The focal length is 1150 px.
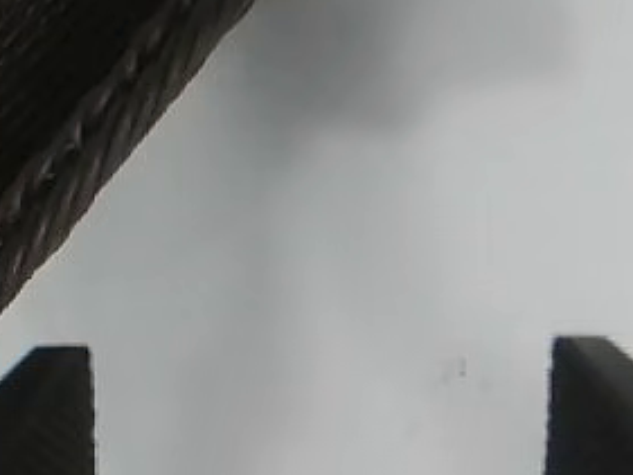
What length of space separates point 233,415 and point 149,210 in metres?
0.061

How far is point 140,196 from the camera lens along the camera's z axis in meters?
0.326

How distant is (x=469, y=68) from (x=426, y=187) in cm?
3.3

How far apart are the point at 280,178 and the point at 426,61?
51mm

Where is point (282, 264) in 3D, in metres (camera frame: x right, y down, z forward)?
(-0.009, 0.007, 0.315)

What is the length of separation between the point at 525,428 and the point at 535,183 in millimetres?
62

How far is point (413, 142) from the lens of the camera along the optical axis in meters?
0.302

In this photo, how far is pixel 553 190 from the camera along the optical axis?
0.960ft

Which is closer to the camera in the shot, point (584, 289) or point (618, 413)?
point (618, 413)

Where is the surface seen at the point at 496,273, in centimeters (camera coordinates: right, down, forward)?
(4.6, 0.9, 29.8)

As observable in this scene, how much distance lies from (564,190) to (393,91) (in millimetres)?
51

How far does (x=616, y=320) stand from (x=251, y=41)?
12.0 centimetres

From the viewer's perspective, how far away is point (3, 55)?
336 mm

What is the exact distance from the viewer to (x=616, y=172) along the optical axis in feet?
0.945

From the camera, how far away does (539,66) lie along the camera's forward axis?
0.957 feet

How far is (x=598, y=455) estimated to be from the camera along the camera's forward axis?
99mm

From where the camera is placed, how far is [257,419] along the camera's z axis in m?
0.319

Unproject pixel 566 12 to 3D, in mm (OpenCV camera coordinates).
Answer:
(63, -57, 289)

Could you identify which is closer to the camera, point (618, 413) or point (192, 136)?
point (618, 413)

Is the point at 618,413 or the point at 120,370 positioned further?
the point at 120,370

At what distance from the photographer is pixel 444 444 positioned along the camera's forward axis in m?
0.304
